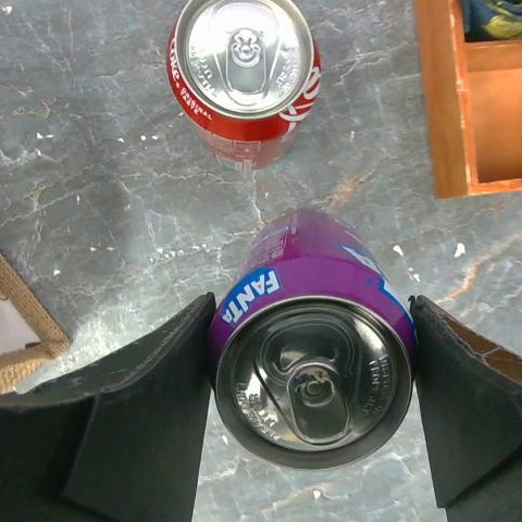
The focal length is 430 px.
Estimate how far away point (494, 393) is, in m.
0.077
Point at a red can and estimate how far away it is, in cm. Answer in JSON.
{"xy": [245, 62], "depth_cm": 16.6}
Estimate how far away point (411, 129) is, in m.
0.296
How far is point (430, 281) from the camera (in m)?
0.306
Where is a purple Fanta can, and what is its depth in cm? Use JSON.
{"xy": [312, 348], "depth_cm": 12.0}
